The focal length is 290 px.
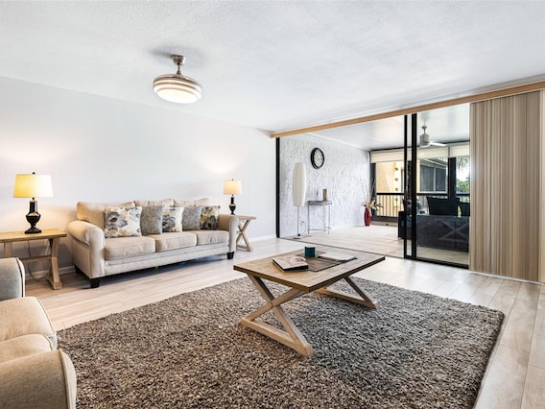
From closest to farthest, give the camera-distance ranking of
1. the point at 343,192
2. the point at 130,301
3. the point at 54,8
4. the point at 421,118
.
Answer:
1. the point at 54,8
2. the point at 130,301
3. the point at 421,118
4. the point at 343,192

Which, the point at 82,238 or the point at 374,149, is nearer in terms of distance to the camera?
the point at 82,238

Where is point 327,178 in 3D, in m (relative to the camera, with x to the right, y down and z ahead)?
(1.35, -0.65, 7.26)

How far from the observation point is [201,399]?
1.39 metres

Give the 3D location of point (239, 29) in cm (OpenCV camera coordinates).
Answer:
(-25, -134, 225)

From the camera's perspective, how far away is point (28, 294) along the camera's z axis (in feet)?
9.21

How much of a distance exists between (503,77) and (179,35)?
3.28 meters

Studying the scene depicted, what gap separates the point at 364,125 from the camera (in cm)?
557

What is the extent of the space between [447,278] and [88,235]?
3837mm

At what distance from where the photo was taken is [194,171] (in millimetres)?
4792

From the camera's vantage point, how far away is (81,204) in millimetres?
3481

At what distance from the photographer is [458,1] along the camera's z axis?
1.94 meters

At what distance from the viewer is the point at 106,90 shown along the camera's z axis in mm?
3592

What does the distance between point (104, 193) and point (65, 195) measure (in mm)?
425

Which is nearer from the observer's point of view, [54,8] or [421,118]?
[54,8]

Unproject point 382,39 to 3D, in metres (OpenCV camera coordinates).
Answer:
(0.89, -1.34, 2.40)

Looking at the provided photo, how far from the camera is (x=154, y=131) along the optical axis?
4289 millimetres

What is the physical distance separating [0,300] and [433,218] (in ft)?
15.3

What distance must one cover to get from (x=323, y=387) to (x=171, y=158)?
12.7 feet

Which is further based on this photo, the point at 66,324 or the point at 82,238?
the point at 82,238

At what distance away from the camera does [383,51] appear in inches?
102

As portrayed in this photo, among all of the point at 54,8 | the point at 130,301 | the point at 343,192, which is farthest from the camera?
the point at 343,192

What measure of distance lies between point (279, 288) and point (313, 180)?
4.24 meters
